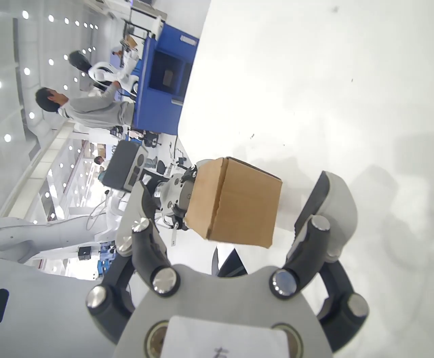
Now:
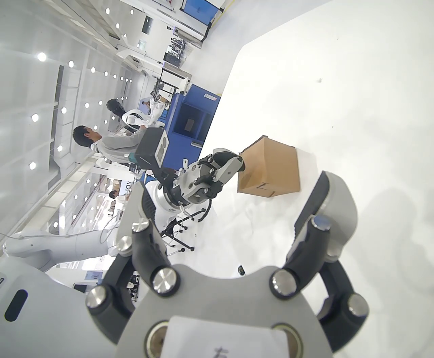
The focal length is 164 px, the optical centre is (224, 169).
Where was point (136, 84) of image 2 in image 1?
[103, 31]
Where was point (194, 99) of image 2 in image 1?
[169, 45]
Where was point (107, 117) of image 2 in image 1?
[77, 74]
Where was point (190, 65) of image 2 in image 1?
[164, 2]
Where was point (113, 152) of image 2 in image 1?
[85, 116]
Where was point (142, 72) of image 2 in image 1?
[108, 15]
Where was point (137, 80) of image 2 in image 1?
[104, 25]
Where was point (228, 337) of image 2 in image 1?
on the gripper
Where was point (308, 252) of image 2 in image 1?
on the gripper
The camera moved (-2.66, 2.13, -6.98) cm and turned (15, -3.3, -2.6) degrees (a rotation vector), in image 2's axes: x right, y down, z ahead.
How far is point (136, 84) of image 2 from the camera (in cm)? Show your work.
Match in image 1: (103, 31)
Lens distortion: too large to triangulate
Depth ≈ 545.2 cm
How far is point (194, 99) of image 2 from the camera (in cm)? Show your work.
Match in image 1: (169, 45)
Lens distortion: too large to triangulate
Depth ≈ 118.8 cm
